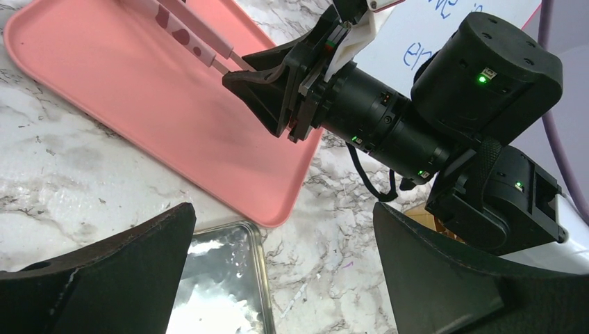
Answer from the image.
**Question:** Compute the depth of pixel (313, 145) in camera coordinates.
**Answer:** 42.4 centimetres

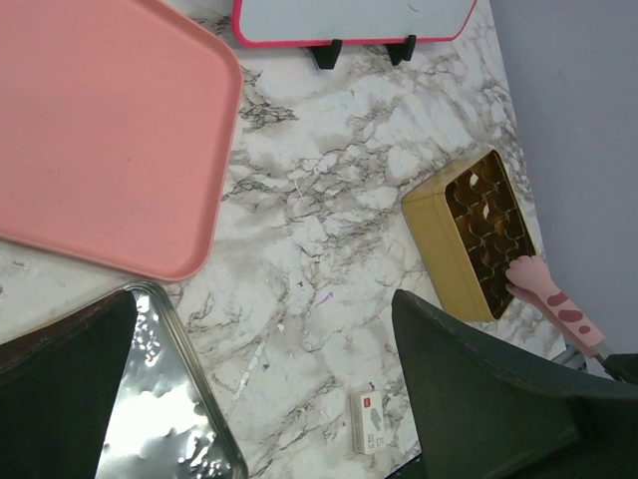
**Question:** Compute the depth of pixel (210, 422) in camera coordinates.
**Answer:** 31.9 centimetres

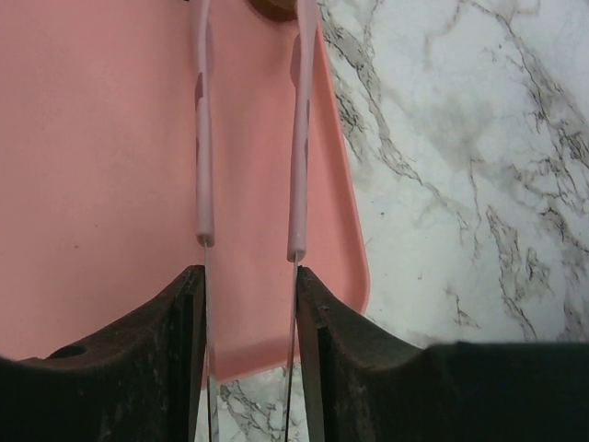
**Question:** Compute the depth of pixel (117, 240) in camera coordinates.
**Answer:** 17.9 centimetres

